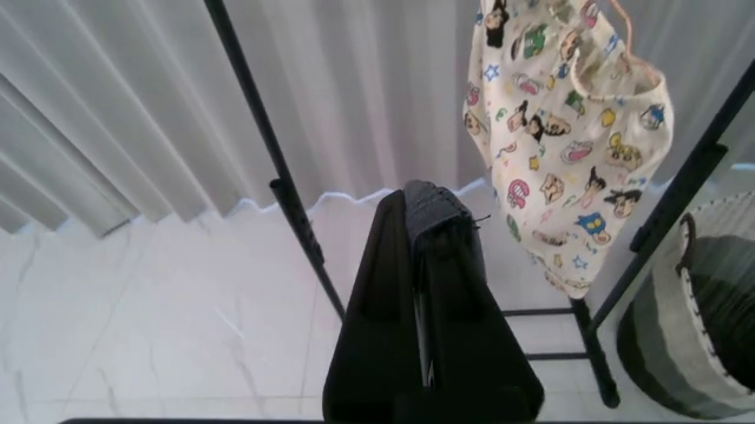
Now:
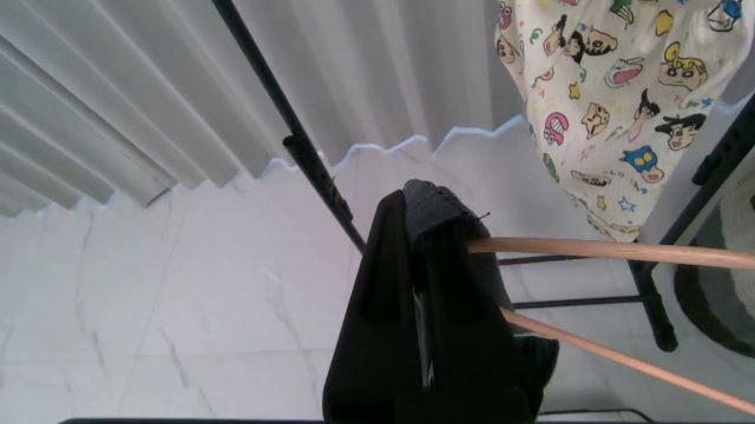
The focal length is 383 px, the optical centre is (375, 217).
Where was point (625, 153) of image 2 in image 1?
[580, 218]
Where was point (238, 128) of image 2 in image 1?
[213, 167]
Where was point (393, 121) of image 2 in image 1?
[365, 174]
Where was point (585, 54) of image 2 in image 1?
[544, 134]
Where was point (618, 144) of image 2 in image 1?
[573, 210]
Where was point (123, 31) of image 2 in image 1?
[113, 63]
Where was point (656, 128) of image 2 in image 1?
[604, 199]
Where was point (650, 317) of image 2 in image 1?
[596, 374]
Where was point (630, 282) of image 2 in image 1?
[578, 339]
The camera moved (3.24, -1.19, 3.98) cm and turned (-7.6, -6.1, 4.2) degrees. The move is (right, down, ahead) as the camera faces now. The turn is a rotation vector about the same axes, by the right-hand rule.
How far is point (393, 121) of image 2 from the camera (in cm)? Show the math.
Match in image 1: (365, 174)
Lens distortion: small
Without the rotation = (365, 174) rotated by (7.6, 6.1, -4.2) degrees = (401, 121)
Parallax in x = 401 - 393 = 8 px, too small to triangulate
Estimated depth ≈ 141.6 cm
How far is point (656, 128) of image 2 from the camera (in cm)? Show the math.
Match in image 1: (604, 199)
Lens distortion: small
Without the rotation = (604, 199) rotated by (7.6, 6.1, -4.2) degrees = (664, 124)
Parallax in x = 664 - 656 = 8 px, too small to triangulate
Estimated depth ≈ 37.5 cm
